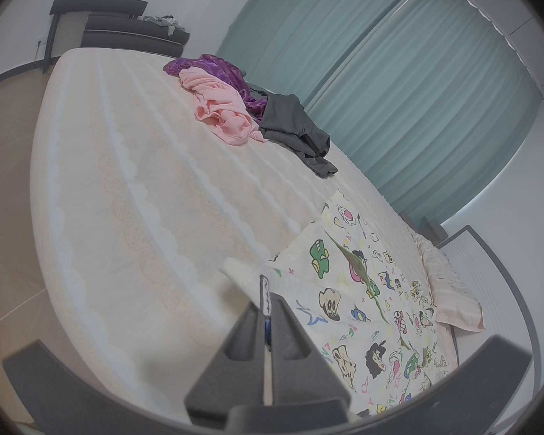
**Not the pixel distance, the real one: how far is the spot at pixel (386,82) from the spot at pixel (248,93) in inches?**
Approximately 54.6 in.

**How far is the spot at pixel (211,331) from me, looking through this camera in inches?**
Depth: 4.0 in.

**What's the camera's distance to the spot at pixel (246,183) in inches?**
That's 8.9 in.

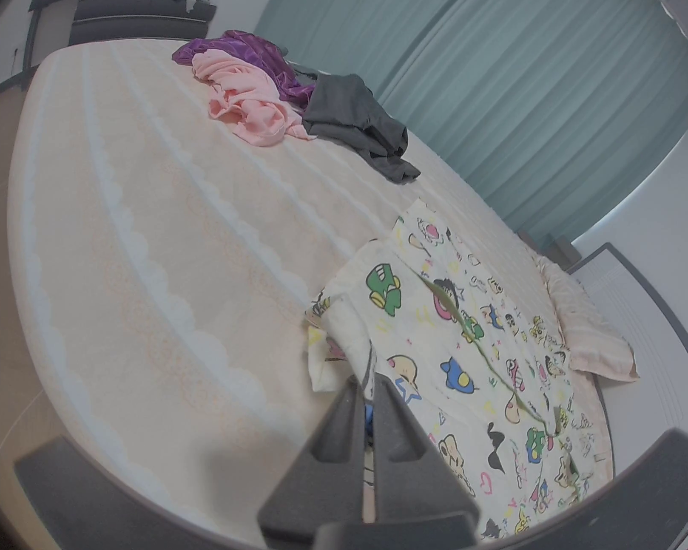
**Not the pixel distance, the real one: how far is the spot at pixel (445,290) from the spot at pixel (399,377) in inches?**
Approximately 5.1 in.

**How far is the spot at pixel (436,224) from me, looking through this camera in inches?**
Depth: 13.6 in.

**What's the camera's distance to the spot at pixel (445,290) in inches?**
That's 9.3 in.

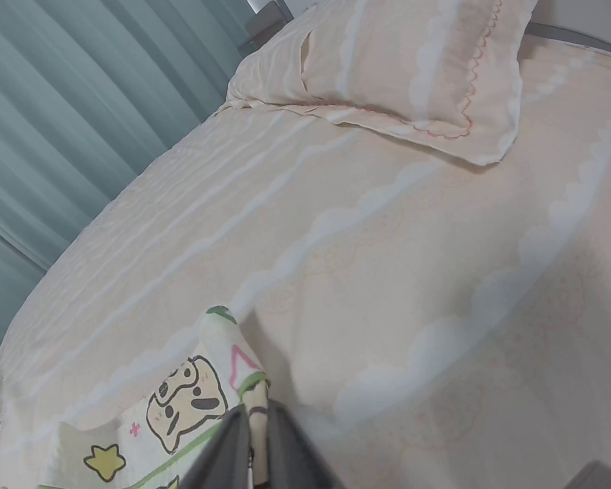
**Not the pixel distance, the real one: how far is the spot at pixel (311,436) from the spot at pixel (409,344) in inches?**
Approximately 1.8 in.

**How far is the spot at pixel (408,366) from me, looking through this camera in inches?**
Depth: 2.9 in.

**What's the camera's distance to the spot at pixel (346,194) in inches?**
That's 5.7 in.

